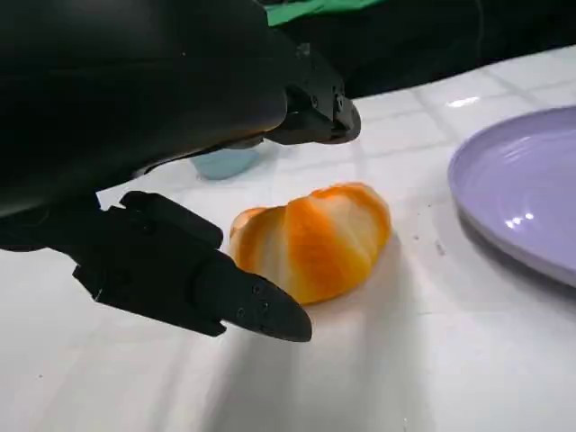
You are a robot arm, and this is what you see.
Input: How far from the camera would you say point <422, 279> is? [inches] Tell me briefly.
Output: Point <422, 279> lies at roughly 7.8 inches from the camera.
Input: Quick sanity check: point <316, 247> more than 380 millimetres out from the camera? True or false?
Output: False
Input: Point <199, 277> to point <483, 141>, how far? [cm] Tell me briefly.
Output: Point <199, 277> and point <483, 141> are 24.5 centimetres apart.
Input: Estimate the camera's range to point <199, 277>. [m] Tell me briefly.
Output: From the viewpoint of this photo, point <199, 277> is 0.093 metres away.
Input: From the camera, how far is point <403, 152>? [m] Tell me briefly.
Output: The depth of point <403, 152> is 0.324 metres.
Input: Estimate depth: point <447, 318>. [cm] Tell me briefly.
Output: The estimated depth of point <447, 318> from the camera is 17.3 centimetres.
